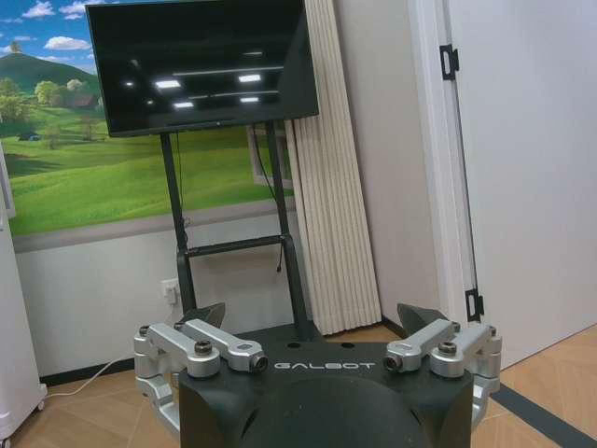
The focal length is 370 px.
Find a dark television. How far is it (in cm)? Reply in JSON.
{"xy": [201, 61], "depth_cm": 164.6}
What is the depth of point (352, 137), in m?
1.93
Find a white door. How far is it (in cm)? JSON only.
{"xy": [528, 158], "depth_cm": 146.9}
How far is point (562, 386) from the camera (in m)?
1.29
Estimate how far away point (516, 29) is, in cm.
141.5
